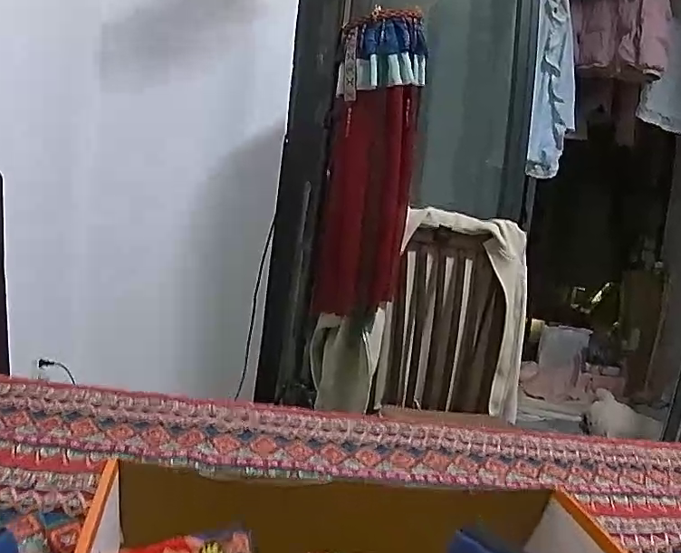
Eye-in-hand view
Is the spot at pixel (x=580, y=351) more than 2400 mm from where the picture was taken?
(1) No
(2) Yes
2

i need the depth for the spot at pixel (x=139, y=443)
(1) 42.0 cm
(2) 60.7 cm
2

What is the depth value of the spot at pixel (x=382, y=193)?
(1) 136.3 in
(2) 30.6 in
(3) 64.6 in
3

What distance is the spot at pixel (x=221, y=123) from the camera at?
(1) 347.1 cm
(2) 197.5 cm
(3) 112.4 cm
2

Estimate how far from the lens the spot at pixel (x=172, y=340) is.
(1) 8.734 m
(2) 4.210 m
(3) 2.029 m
3

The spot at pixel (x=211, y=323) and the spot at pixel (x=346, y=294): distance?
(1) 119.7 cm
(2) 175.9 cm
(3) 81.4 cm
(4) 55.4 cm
4

